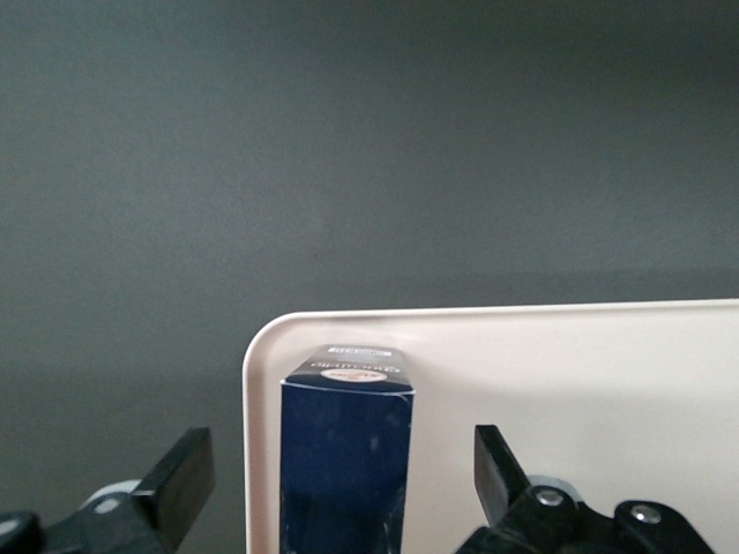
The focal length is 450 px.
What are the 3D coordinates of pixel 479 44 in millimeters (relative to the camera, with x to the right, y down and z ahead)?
(67, -149, 277)

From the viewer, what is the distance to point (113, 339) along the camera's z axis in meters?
0.28

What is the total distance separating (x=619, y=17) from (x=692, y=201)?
0.12 m

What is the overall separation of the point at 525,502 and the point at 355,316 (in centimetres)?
17.5

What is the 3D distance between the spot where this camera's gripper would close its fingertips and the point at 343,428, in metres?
0.008

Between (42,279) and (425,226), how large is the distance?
0.24 meters

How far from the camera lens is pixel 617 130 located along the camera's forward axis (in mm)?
282

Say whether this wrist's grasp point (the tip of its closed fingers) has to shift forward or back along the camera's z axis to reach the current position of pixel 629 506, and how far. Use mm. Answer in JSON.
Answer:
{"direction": "back", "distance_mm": 66}

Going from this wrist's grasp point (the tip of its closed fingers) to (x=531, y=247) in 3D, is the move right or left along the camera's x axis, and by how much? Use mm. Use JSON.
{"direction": "right", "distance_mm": 112}

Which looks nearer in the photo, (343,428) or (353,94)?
(343,428)

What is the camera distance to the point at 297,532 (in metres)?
0.17

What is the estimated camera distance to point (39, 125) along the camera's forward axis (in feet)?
0.91

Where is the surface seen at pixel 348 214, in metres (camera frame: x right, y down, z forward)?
(-0.016, -0.043, 0.281)

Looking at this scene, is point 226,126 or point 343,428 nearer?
point 343,428

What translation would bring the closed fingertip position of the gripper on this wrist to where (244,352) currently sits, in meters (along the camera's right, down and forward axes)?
(-0.067, -0.009, 0.113)

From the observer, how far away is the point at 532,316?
274 millimetres

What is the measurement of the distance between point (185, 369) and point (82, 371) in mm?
64

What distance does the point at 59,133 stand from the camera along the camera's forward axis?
27.7 centimetres

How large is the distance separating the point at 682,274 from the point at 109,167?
1.189ft

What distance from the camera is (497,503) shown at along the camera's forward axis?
4.60 inches

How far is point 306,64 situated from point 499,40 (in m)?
0.12

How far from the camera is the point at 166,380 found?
0.28 metres

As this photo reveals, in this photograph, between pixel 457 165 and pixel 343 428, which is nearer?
pixel 343 428

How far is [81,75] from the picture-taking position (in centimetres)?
27.7

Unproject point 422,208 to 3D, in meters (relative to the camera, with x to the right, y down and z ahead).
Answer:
(0.031, -0.047, 0.281)
